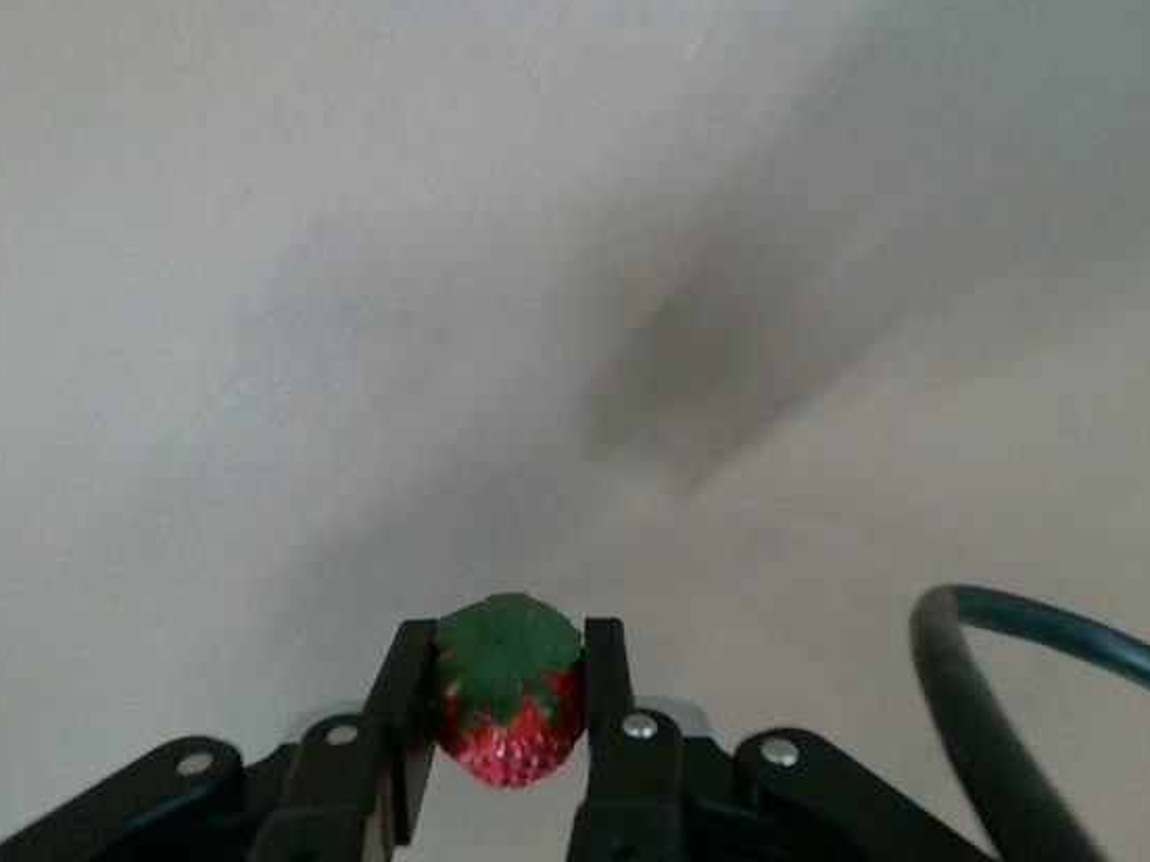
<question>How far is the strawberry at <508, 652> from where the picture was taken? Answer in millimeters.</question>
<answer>Roughly 138 millimeters.</answer>
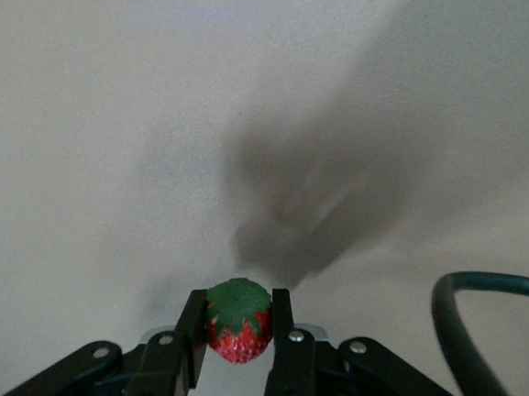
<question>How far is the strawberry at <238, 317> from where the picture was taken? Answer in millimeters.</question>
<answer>Roughly 133 millimeters.</answer>
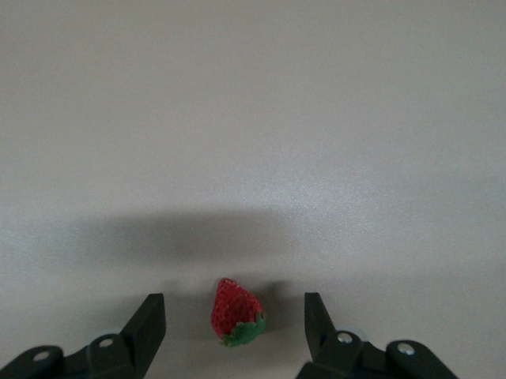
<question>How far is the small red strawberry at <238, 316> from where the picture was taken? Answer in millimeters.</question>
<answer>Roughly 171 millimeters.</answer>
